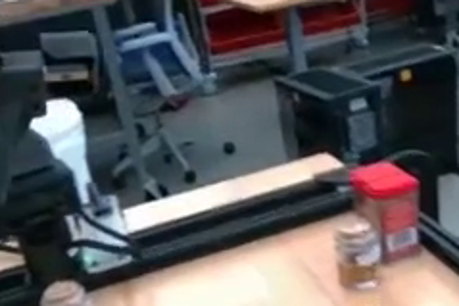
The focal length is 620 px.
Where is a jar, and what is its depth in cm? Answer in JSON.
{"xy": [68, 303], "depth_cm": 56.0}
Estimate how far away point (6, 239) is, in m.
0.623
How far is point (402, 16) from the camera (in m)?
4.843
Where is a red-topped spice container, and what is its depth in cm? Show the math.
Pixel: (386, 187)
Edges: (380, 162), (399, 256)
Apparent size = sqrt((399 - 380)**2 + (256 - 162)**2) = 96 px
Physical size ~ 9.5 cm
Distance from the camera = focal length * physical size / apparent size = 620 * 9.5 / 96 = 61.4 cm
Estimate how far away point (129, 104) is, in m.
2.874
